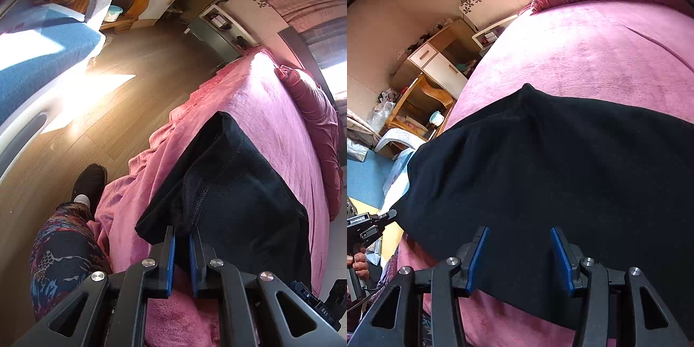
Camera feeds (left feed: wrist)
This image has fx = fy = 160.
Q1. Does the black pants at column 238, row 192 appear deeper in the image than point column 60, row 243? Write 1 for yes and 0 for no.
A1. 1

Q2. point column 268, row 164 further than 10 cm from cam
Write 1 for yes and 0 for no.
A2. 1

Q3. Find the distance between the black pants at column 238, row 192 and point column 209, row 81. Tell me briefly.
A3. Close to 70.8 cm.

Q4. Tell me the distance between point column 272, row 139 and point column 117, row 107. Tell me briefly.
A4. Best guess: 60.8 cm.

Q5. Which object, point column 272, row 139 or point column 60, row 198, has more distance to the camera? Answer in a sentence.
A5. Point column 60, row 198 sits farther back.

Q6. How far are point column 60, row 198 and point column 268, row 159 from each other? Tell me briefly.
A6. Estimated: 61.0 cm.

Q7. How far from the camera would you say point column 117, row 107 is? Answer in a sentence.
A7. The depth is 64.8 cm.

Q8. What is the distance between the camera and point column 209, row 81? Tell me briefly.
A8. 70.1 cm from the camera.

